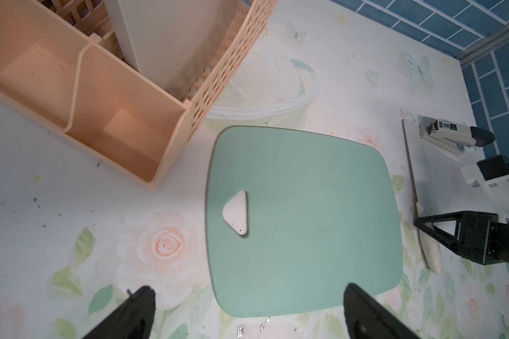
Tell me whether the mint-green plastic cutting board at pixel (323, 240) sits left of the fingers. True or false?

False.

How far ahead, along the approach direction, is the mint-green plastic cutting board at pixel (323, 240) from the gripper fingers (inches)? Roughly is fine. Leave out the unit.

6

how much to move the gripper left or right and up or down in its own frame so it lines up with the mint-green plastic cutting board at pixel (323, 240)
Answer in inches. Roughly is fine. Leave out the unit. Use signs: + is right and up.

[4, -5]

